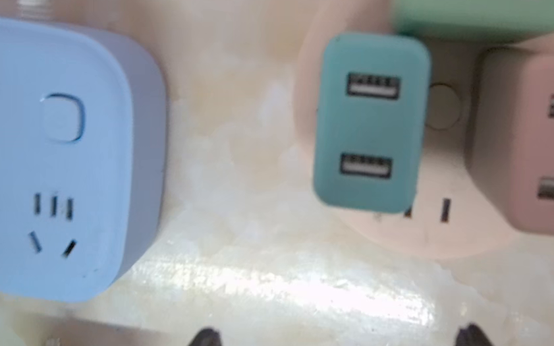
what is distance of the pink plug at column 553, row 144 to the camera Estimated at 3.7 inches.
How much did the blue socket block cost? I can't tell its price from the photo.
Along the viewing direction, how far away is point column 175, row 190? It's about 7.9 inches away.
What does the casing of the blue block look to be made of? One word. Plastic
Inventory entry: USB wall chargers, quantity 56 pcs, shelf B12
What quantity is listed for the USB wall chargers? The entry lists 56 pcs.
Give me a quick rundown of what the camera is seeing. A blue power socket block sits on the left of a shiny, cream marbled surface. On the right, a round pale pink socket base has teal, green and pink blocks on or around it, and the teal one shows two USB ports. Two dark tips, probably the gripper's, poke in at the bottom edge.
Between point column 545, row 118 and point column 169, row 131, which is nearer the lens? Point column 545, row 118 is in front.
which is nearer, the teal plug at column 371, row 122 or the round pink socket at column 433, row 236 Going with the teal plug.
